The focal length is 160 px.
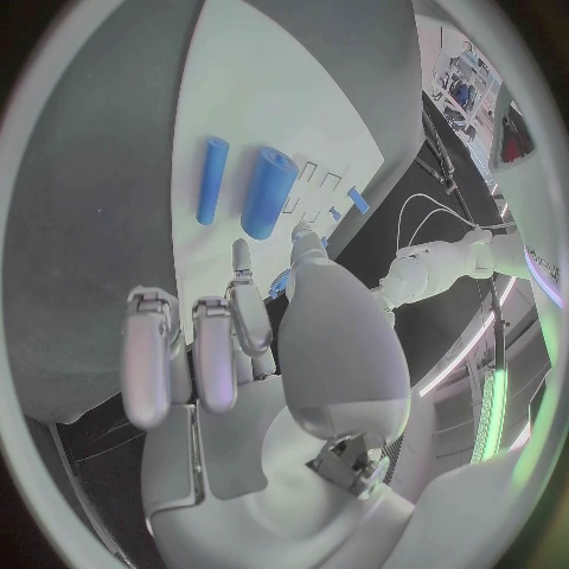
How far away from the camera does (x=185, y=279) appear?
0.157 m

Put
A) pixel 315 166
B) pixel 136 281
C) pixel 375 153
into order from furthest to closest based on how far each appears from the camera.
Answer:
1. pixel 375 153
2. pixel 315 166
3. pixel 136 281

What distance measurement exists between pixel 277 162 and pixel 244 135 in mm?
28

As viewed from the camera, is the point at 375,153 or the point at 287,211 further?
the point at 375,153

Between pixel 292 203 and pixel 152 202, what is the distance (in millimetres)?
134

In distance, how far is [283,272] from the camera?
0.365m

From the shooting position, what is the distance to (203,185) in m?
0.088

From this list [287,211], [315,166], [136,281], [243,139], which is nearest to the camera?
[243,139]

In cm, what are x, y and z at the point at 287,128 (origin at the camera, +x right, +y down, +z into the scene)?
(0.7, -9.9, 10.5)

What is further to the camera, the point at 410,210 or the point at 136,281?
the point at 410,210

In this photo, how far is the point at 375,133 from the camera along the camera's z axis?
17.5 cm

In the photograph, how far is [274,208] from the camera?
4.70 inches

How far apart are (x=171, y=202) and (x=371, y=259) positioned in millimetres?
836

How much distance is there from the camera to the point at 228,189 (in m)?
0.116

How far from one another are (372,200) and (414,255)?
215 mm

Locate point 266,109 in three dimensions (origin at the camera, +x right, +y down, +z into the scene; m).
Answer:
(-0.008, -0.094, 0.084)

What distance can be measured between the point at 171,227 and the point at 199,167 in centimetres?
4.6

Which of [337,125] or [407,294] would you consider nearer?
[337,125]

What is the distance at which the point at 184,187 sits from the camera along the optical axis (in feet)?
0.296

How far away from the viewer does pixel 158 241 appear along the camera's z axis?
107 millimetres

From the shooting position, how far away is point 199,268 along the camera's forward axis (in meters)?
0.161

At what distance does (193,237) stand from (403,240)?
32.03 inches

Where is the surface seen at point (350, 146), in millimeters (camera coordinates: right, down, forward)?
(93, -143, 168)
